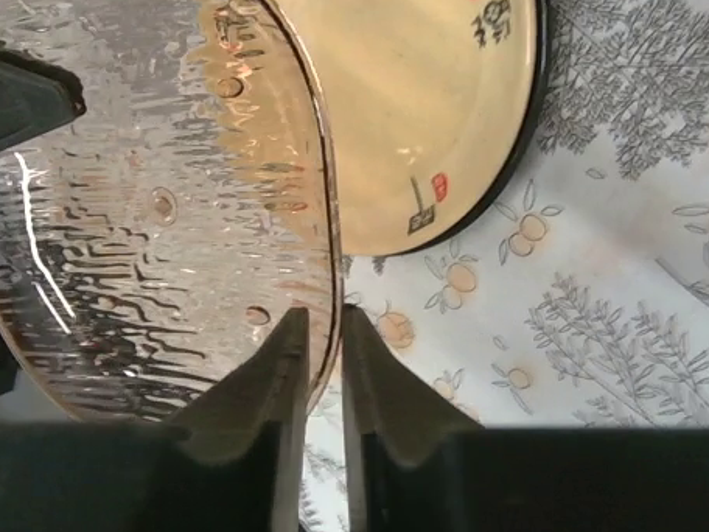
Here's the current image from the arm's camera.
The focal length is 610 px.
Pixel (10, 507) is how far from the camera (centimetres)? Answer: About 3.1 centimetres from the camera.
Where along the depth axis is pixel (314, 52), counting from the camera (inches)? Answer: About 9.6 inches from the camera.
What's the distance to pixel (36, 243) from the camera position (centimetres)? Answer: It's roughly 20.3 centimetres from the lens.
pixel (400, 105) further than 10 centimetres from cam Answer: Yes.
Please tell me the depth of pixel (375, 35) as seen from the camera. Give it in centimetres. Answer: Depth: 22.3 centimetres.
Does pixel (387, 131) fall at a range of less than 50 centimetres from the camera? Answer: Yes.
